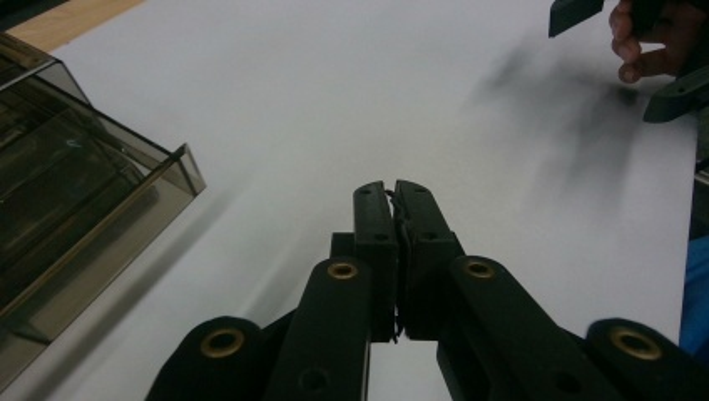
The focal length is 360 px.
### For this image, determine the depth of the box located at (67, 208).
183mm

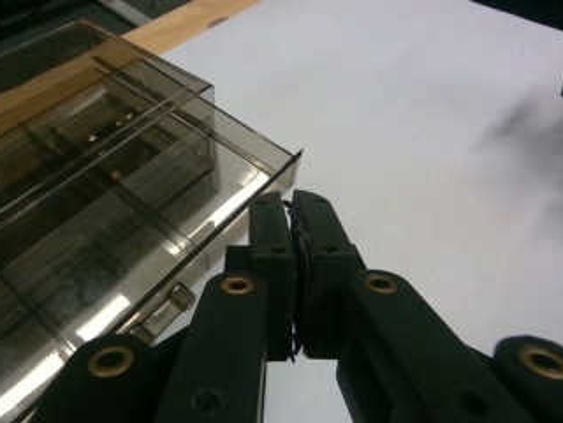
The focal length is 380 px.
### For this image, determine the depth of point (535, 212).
330mm

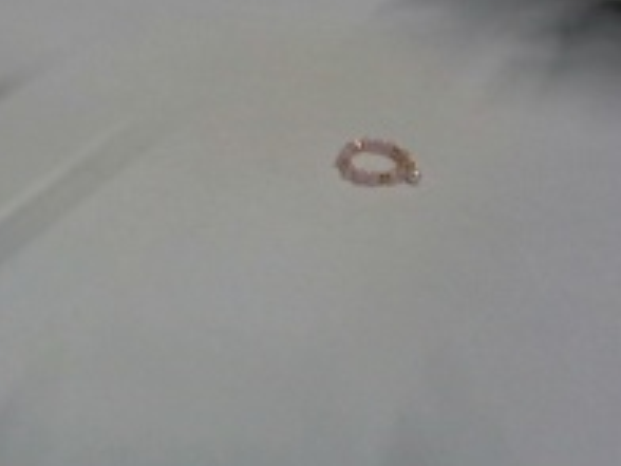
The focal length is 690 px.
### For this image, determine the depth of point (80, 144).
244mm

